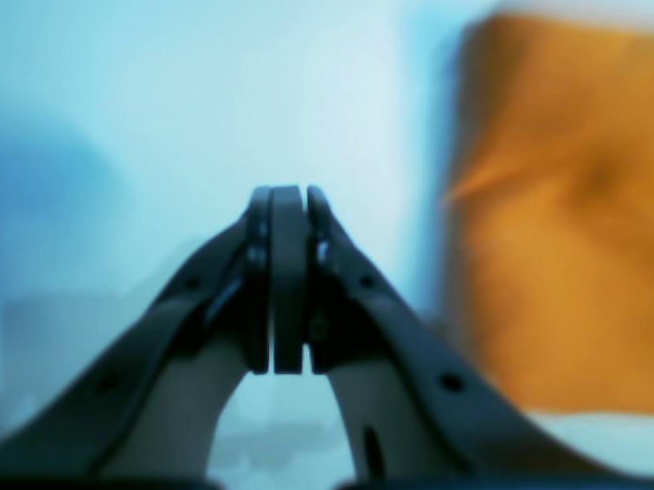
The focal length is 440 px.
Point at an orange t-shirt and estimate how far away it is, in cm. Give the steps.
Pixel: (613, 221)
Opposite edges: (617, 412), (619, 28)
Apparent size = √((619 - 617)² + (412 - 28)²) = 384 px
Physical size ≈ 15.7 cm
Depth = focal length × physical size / apparent size = 440 × 15.7 / 384 = 18.0 cm
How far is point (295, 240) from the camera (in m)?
0.096
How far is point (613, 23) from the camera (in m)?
0.168
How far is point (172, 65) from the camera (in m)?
0.173
